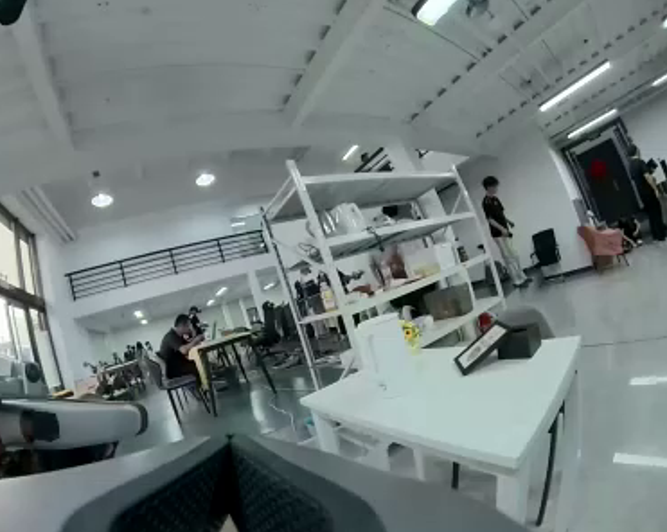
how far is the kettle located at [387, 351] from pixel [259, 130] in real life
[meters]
Approximately 2.22 m.
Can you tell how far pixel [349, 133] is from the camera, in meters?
About 2.96 m from the camera.
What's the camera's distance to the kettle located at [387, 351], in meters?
0.83 m.
